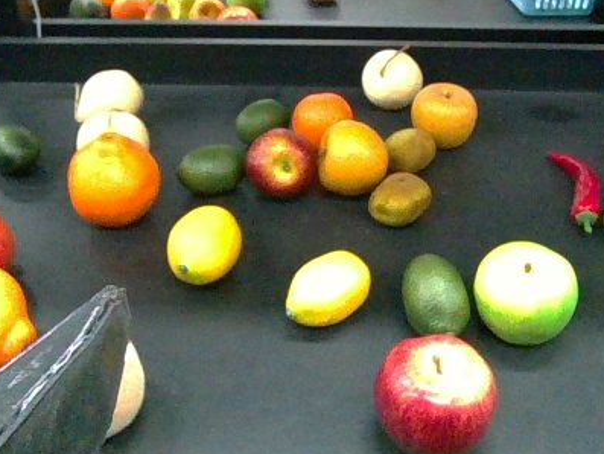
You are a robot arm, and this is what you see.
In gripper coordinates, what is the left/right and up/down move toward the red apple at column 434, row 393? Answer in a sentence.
To line the gripper up with the red apple at column 434, row 393 in its own frame, it should move 6.7 cm to the right and 25.9 cm down.
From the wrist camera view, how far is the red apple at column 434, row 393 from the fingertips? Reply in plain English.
Straight-line range from the fingertips to the red apple at column 434, row 393: 33.5 cm.
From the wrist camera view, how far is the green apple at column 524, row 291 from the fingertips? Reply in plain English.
Straight-line range from the fingertips to the green apple at column 524, row 291: 44.3 cm.
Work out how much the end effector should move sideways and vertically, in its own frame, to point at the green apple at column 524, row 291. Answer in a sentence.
The alignment correction needed for the green apple at column 524, row 291 in gripper coordinates is 16.1 cm to the right and 26.8 cm down.
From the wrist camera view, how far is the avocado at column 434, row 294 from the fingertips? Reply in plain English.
Straight-line range from the fingertips to the avocado at column 434, row 294: 44.1 cm.
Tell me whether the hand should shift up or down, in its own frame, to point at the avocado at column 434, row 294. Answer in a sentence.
In gripper coordinates, the vertical direction toward the avocado at column 434, row 294 is down.
